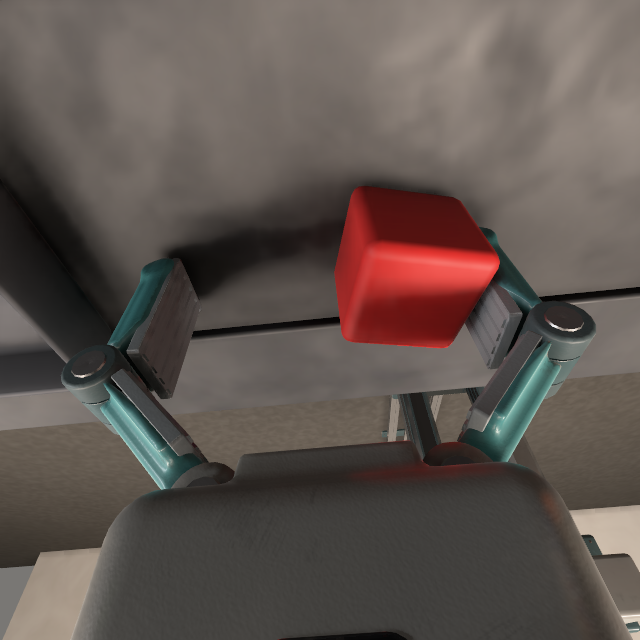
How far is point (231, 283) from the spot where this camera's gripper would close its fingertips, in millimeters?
36

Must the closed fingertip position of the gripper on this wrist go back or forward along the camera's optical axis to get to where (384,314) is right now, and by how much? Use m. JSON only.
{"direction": "back", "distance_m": 0.030}

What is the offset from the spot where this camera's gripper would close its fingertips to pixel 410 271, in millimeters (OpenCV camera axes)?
(24, 6, -41)

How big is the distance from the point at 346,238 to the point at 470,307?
0.044 metres

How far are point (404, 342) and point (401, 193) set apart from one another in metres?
0.047

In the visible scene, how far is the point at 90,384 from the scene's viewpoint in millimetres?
89

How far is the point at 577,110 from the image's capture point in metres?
0.103

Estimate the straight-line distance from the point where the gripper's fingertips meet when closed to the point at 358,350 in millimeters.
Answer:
50

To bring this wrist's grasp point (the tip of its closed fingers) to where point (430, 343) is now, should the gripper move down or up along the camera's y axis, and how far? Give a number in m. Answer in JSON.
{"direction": "down", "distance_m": 0.027}

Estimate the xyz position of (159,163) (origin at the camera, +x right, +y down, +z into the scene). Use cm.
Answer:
(-4.9, -4.7, 10.8)

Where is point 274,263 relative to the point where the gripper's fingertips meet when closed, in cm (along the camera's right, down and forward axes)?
(-1.7, -0.2, 0.1)

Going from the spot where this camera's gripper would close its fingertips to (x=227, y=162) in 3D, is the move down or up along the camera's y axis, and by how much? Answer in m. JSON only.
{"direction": "up", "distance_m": 0.029}

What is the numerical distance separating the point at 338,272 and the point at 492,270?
5.0 cm

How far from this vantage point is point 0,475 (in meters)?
2.171

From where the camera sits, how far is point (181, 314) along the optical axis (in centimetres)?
12.5

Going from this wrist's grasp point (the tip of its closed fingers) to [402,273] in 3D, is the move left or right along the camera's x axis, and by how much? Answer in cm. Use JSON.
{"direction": "right", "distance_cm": 2.2}

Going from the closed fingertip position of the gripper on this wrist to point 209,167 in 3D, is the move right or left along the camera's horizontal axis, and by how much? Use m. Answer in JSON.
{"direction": "left", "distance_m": 0.033}

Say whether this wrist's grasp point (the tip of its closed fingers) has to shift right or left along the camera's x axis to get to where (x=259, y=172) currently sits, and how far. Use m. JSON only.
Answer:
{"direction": "left", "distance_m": 0.018}

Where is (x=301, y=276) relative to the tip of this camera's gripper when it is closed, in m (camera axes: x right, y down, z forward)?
(-0.007, 0.002, 0.006)

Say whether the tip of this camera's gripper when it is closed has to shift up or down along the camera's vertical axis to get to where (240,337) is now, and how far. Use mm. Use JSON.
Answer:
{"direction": "down", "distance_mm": 27}
